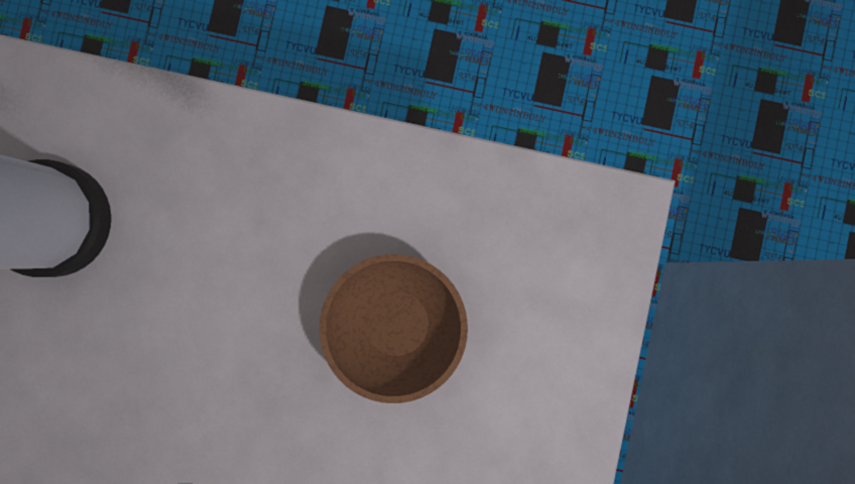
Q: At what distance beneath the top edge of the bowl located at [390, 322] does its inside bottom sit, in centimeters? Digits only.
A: 3.9
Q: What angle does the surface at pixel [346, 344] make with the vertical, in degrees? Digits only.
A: 36
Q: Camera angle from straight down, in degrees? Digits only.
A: 2
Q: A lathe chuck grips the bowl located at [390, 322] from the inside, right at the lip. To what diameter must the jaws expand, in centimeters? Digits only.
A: 9.6
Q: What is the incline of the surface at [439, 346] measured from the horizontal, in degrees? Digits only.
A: 50
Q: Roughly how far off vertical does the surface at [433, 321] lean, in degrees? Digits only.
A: 49
